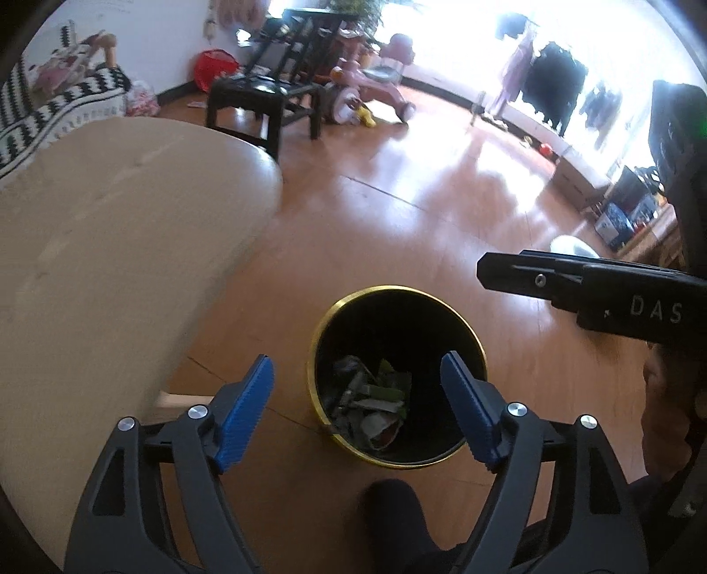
> Give the 3D distance separating the point at <150, 399> and the point at <193, 412>. Roughly is fine. Don't use digits.
Forty-three millimetres
> what is distance between the point at <174, 300> and the point at <537, 310>
Roughly is fine. Don't use digits.
One thousand nine millimetres
> What's the camera depth reading for the point at <539, 228>? Roughly is fine. Don't use digits.
One thousand one hundred forty-five millimetres
